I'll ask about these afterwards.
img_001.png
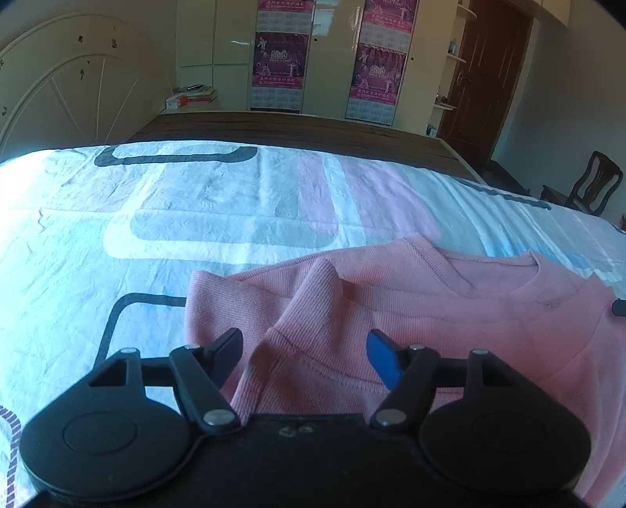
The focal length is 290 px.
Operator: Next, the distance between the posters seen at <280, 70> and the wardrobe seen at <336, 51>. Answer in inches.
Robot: 17.8 in
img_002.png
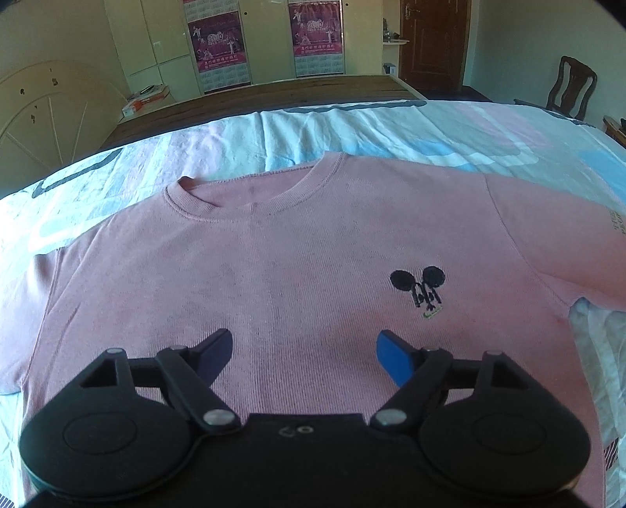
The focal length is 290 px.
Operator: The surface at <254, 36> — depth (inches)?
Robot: 65.4 in
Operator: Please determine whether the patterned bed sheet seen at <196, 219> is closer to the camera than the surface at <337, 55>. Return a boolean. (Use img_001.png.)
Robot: true
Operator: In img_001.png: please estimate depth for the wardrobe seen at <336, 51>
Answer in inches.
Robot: 67.8 in
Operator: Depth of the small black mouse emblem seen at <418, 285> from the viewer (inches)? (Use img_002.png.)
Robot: 8.2 in
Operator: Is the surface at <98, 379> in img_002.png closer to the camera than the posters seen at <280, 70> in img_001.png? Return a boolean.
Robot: true
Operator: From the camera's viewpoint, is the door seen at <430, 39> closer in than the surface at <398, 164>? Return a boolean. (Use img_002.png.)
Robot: false
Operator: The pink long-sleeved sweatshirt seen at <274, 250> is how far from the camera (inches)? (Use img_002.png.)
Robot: 9.2 in
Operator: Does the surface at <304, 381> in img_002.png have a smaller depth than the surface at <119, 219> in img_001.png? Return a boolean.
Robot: true
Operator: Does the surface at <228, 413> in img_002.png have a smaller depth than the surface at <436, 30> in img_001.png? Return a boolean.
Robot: true
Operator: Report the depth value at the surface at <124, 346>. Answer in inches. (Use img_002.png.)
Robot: 7.7 in
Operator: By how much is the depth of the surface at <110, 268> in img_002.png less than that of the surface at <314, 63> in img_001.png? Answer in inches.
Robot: 60.8 in
